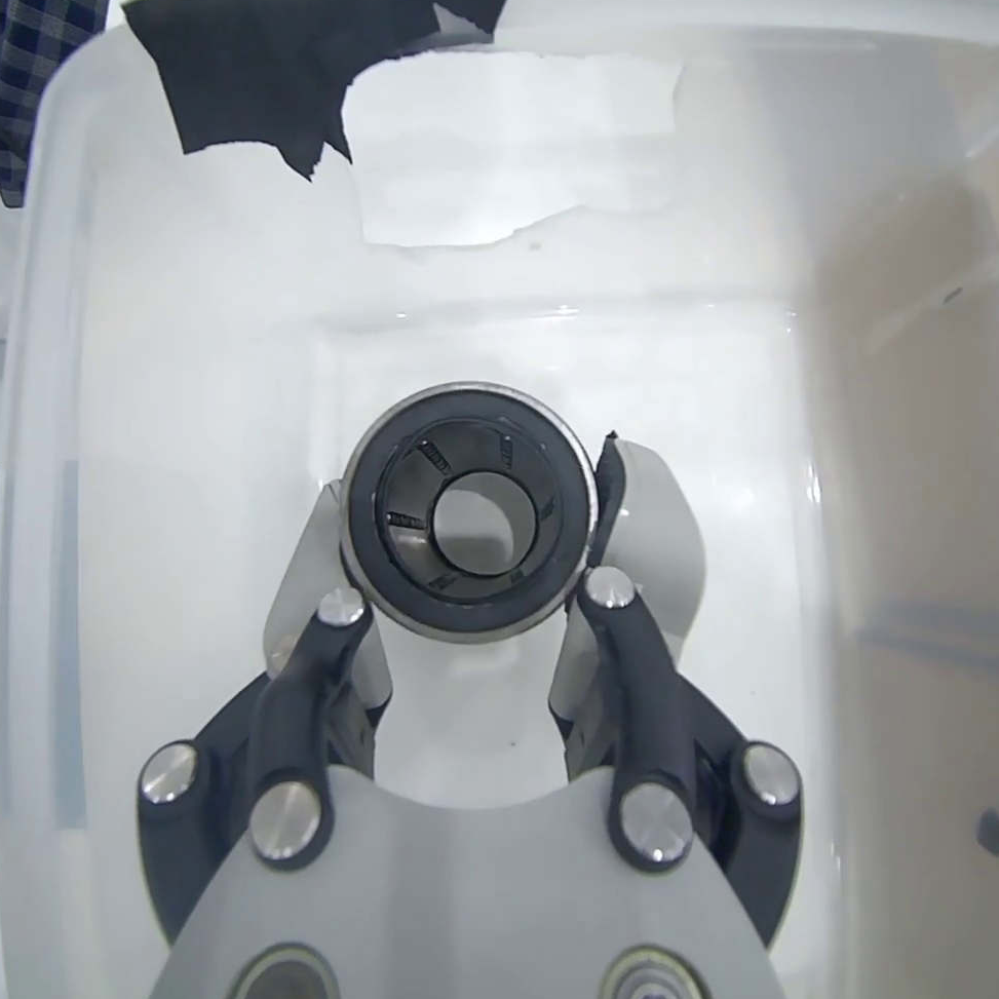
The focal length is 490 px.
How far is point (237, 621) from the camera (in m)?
0.16
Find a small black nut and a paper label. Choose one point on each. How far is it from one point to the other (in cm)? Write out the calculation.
Small black nut: at (990, 829), depth ≈ 10.2 cm
Paper label: at (511, 156), depth ≈ 10.8 cm
Offset across the image ≈ 19.5 cm
Depth offset = 10.8 - 10.2 = 0.6 cm
Total distance = sqrt(offset across the image^2 + depth offset^2) = sqrt(19.5^2 + 0.6^2) = 19.5 cm
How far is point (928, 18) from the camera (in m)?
0.08
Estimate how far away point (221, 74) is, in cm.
8.4
